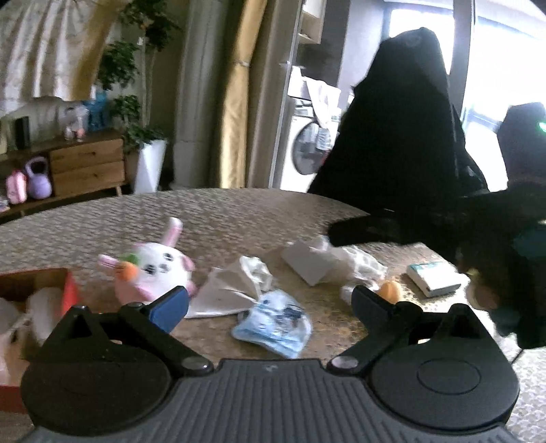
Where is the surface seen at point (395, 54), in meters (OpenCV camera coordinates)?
(0.457, -0.634, 0.693)

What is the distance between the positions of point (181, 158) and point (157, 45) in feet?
2.83

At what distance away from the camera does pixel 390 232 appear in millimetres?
139

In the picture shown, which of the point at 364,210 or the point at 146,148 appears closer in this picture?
the point at 364,210

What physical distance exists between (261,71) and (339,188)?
1095 mm

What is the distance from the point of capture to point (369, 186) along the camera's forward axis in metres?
0.81

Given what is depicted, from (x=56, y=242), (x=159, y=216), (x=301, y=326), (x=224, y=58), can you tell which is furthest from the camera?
(x=224, y=58)

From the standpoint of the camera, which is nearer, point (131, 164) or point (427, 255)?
point (427, 255)

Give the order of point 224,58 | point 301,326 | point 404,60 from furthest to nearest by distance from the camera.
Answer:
point 224,58 → point 404,60 → point 301,326

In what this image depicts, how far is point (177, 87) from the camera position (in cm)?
148.9

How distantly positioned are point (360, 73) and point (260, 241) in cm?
248.6

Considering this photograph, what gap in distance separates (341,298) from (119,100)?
176.8 cm

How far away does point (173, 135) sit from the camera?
5.612 ft

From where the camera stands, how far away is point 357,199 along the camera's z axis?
83.2 centimetres

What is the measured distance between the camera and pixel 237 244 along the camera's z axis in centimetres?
49.6

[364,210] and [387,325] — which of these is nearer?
[387,325]

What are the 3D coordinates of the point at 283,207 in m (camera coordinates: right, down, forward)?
(0.034, -0.052, 0.681)

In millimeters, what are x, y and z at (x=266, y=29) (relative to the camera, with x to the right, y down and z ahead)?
(-28, -1293, 1300)

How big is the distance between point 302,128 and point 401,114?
1.22 metres

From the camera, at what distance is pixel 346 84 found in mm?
2101

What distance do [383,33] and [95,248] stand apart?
3288mm

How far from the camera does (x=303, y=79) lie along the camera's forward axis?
1691mm

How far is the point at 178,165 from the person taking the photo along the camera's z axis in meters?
1.76
